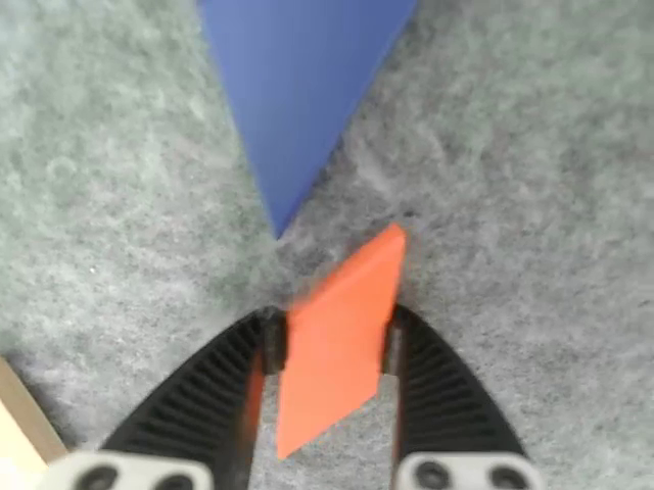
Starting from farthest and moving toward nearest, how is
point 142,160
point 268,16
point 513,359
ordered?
point 513,359 > point 142,160 > point 268,16

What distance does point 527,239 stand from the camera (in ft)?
0.352

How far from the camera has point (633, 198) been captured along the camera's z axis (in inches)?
3.99

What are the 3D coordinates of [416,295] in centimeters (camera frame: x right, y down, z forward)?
(2.4, 1.4, 11.5)

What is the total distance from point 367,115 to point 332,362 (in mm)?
61

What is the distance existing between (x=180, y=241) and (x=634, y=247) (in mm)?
106

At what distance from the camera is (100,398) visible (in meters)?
0.137

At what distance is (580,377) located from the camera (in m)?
0.125

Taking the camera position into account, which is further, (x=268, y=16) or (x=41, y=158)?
(x=41, y=158)

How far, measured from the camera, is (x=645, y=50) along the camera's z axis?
0.087 metres

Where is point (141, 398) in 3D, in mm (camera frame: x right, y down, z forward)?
(-53, 47, 137)

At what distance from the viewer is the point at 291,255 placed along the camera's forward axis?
11.2 centimetres

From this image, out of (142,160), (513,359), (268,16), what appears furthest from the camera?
(513,359)

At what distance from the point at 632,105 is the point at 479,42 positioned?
1.32 inches

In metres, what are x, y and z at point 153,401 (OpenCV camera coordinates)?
(-0.032, 0.031, 0.088)

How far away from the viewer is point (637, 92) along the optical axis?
91mm

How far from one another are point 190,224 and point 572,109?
0.085 metres

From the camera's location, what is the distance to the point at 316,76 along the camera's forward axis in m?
0.086

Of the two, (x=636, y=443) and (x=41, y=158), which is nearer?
(x=41, y=158)

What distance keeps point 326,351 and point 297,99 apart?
6.1 centimetres

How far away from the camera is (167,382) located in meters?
0.093

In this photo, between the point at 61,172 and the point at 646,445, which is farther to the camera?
the point at 646,445

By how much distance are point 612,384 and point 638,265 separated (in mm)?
38
